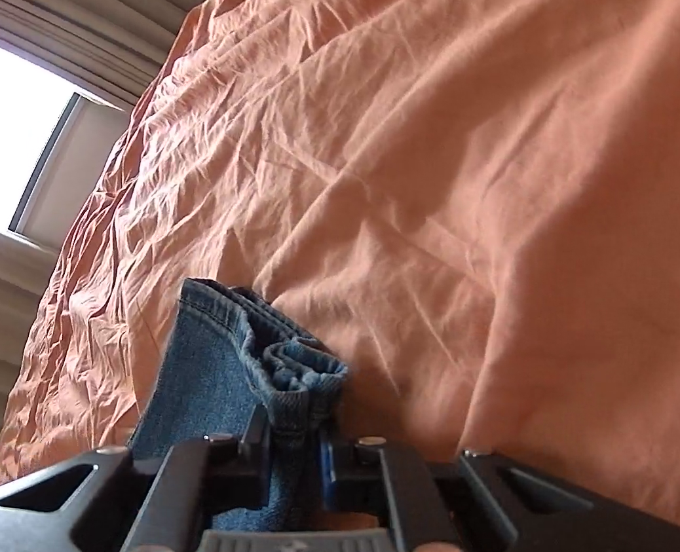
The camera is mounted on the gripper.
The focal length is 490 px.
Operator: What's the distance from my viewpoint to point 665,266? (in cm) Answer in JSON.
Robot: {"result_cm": 10.0}
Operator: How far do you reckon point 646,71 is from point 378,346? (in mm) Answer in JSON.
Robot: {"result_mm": 130}
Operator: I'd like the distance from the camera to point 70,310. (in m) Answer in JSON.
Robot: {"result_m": 0.578}
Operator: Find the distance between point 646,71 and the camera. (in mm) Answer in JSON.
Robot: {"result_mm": 112}
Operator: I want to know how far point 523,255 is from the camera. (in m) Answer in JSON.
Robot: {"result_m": 0.125}
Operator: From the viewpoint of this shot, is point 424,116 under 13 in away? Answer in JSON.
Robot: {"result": true}
